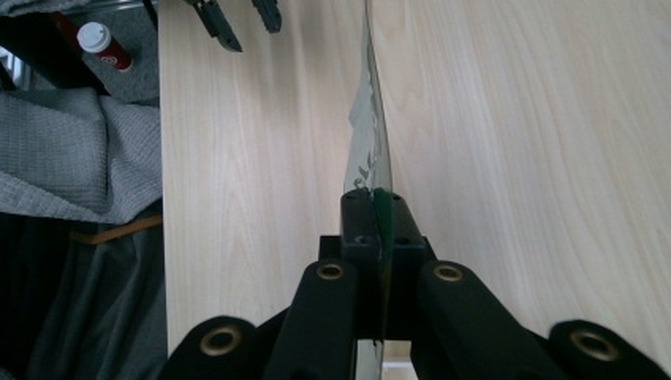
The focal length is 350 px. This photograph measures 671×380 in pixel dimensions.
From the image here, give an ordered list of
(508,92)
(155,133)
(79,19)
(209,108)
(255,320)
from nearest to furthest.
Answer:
(255,320) < (508,92) < (209,108) < (155,133) < (79,19)

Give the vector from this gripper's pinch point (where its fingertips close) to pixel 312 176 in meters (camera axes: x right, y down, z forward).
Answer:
(-0.029, -0.019, 0.206)

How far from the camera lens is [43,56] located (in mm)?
467

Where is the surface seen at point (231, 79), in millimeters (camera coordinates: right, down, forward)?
(-105, -112, 349)

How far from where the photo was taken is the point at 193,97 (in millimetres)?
348

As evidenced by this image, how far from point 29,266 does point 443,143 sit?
415mm

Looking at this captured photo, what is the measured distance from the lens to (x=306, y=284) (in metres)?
0.07

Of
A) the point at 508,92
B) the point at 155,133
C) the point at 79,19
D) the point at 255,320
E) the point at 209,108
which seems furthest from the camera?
the point at 79,19

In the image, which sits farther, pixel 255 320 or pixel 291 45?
pixel 291 45

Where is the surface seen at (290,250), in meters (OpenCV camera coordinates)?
(-0.039, 0.054, 0.304)

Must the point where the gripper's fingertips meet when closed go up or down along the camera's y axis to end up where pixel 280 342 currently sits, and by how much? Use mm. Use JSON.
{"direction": "down", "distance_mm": 17}

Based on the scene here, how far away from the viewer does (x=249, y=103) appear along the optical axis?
1.119ft

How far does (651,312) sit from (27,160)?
0.60 m

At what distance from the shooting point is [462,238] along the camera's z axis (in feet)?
0.96

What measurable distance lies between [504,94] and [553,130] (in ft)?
0.18

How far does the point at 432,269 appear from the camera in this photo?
0.236 ft

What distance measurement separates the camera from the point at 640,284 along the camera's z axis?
0.895 feet

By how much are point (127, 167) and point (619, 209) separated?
51.3cm

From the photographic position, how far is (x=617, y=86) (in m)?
0.31

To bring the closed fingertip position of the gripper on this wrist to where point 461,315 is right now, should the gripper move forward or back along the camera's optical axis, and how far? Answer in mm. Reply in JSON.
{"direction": "back", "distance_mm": 55}

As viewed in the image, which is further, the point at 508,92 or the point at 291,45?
the point at 291,45

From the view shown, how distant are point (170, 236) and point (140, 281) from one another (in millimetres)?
110

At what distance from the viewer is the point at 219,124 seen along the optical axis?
339mm

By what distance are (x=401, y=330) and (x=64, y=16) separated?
4.815 feet

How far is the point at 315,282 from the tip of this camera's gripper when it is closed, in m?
0.05

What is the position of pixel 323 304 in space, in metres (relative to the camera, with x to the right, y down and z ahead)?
(-0.002, 0.021, 0.062)
